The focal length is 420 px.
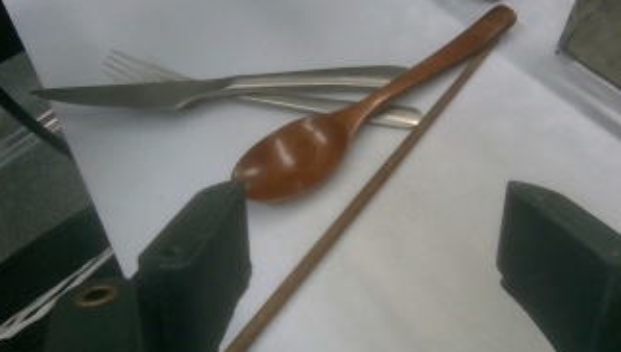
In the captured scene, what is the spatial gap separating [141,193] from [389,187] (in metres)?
0.139

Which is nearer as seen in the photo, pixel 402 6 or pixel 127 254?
pixel 127 254

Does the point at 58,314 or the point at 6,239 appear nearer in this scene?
the point at 58,314

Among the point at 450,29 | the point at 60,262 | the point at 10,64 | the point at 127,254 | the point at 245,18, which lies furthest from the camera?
the point at 10,64

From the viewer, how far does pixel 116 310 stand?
63 mm

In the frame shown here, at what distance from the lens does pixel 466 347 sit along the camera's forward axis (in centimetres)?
17.1

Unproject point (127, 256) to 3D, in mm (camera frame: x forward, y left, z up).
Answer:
(226, 96, -43)

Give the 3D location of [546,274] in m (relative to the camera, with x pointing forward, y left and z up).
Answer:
(0.076, -0.045, -0.019)

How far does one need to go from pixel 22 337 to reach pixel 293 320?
0.190m

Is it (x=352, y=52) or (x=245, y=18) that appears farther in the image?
(x=245, y=18)

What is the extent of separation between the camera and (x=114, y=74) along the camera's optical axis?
264 millimetres

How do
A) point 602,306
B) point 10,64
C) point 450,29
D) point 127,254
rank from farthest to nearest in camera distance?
point 10,64 → point 450,29 → point 127,254 → point 602,306

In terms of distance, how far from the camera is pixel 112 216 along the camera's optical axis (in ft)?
0.786

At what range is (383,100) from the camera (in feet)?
0.730

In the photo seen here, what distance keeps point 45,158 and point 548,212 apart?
1.345m

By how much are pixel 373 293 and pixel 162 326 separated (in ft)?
0.445

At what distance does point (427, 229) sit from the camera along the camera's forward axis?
0.645ft

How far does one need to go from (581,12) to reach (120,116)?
0.879ft

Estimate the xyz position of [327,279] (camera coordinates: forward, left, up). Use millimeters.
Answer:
(197, -8, -49)

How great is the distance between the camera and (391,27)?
25.9 centimetres

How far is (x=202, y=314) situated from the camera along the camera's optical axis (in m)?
0.070

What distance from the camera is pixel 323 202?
215 mm

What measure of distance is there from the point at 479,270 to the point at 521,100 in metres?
0.096
